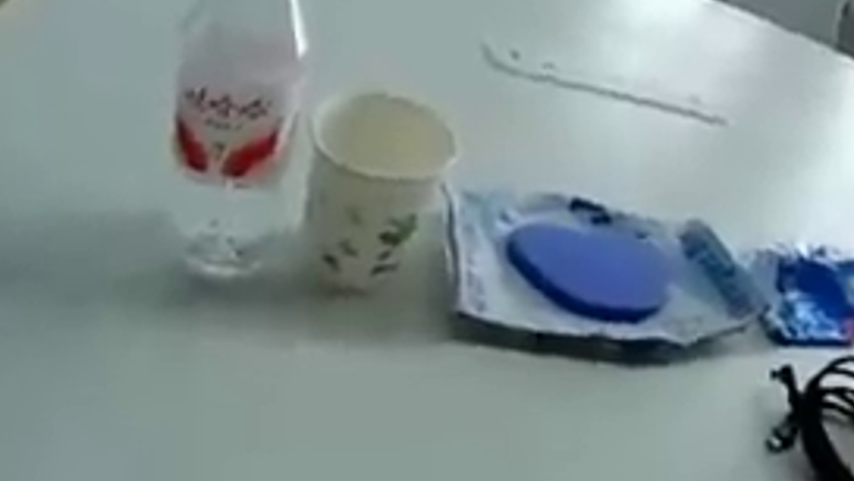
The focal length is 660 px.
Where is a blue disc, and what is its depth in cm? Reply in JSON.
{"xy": [588, 271], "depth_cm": 37.8}
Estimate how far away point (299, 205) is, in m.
0.36
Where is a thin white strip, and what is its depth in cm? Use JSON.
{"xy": [604, 80], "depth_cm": 66.1}
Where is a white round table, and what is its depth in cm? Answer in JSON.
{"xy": [39, 429], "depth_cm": 21.3}
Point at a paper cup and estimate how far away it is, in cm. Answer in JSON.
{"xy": [378, 183], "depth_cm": 27.6}
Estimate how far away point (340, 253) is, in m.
0.31
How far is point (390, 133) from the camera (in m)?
0.33
